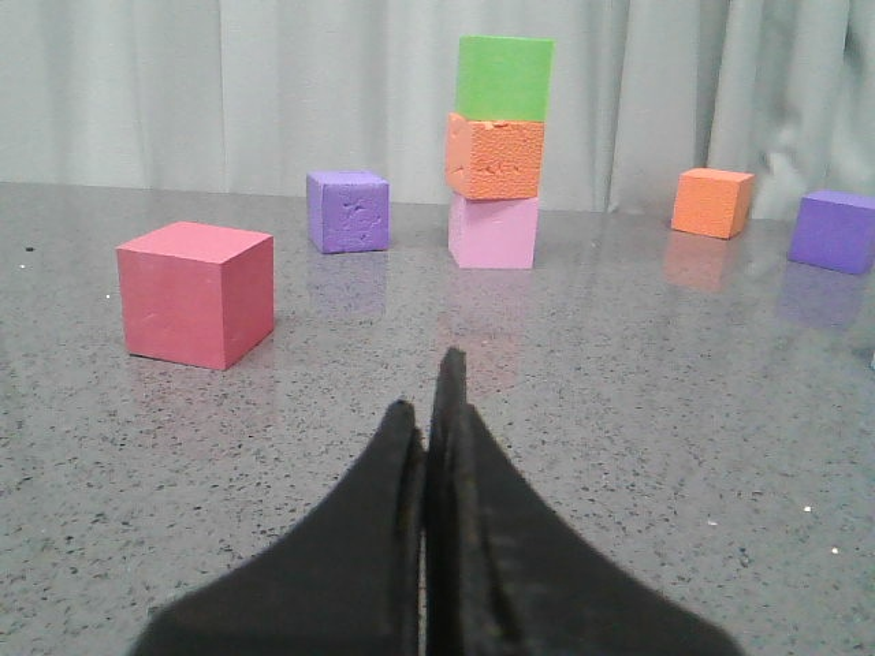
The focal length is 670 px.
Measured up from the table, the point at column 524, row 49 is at 17.1 centimeters.
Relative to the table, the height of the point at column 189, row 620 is 12.3 centimeters.
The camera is 16.8 centimeters above the table.
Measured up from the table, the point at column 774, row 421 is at 0.0 centimeters.
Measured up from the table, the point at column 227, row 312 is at 3.2 centimeters.
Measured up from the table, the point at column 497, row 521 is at 11.7 centimeters.
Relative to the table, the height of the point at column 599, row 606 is 12.1 centimeters.
